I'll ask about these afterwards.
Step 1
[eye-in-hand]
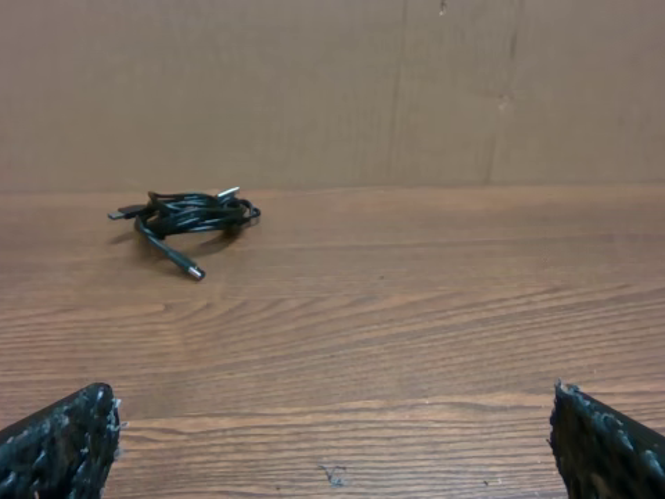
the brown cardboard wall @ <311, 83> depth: 555 mm
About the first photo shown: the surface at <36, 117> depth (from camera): 541 mm
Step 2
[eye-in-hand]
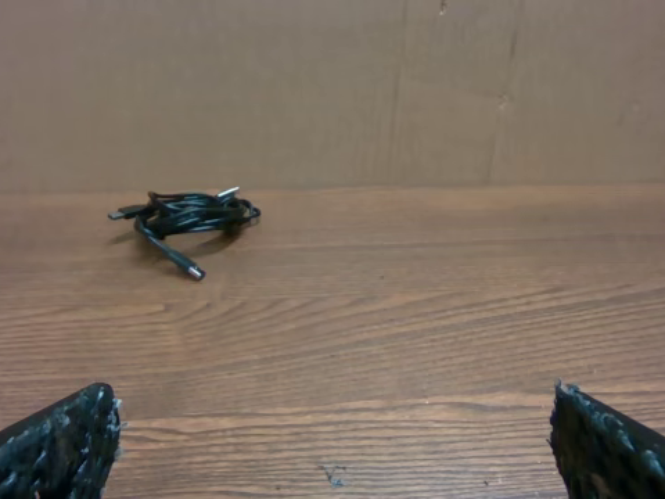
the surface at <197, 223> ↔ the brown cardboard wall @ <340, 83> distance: 254 mm
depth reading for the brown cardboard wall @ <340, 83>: 558 mm
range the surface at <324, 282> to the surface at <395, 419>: 161 mm
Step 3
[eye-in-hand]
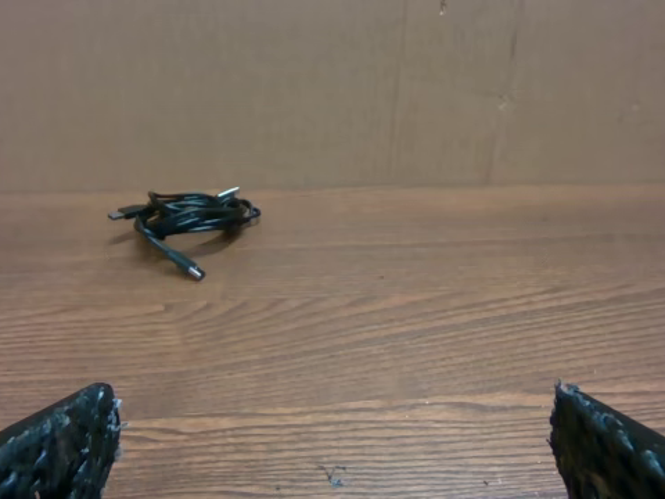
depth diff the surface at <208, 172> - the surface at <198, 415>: 302 mm
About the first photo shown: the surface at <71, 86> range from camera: 530 mm
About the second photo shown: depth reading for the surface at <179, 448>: 271 mm
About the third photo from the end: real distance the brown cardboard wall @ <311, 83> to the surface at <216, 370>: 375 mm
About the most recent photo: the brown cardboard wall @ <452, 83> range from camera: 571 mm
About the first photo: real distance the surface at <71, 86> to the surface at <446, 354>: 513 mm
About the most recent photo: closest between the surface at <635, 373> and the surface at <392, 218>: The surface at <635, 373>
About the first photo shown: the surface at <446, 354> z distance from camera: 344 mm
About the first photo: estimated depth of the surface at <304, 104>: 566 mm
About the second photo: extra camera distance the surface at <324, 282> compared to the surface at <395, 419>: 131 mm
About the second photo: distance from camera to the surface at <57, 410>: 78 mm
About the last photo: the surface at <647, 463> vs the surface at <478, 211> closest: The surface at <647, 463>
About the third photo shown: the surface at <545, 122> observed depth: 606 mm
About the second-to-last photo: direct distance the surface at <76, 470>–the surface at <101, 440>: 7 mm
